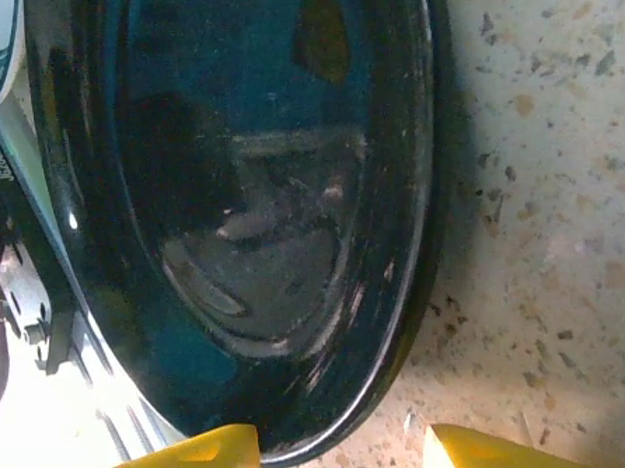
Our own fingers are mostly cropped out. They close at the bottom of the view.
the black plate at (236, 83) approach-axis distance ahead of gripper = 2.0 inches
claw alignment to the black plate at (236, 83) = 0.9 inches left, then 2.1 inches up
